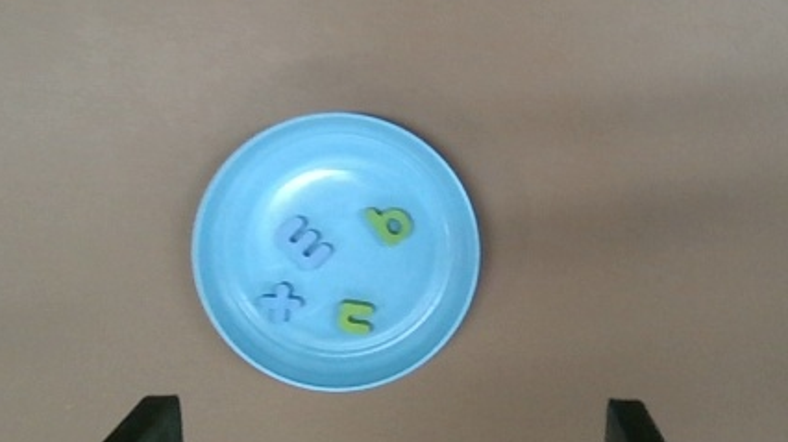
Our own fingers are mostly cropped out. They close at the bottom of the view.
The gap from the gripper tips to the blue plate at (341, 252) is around 14.3 inches.
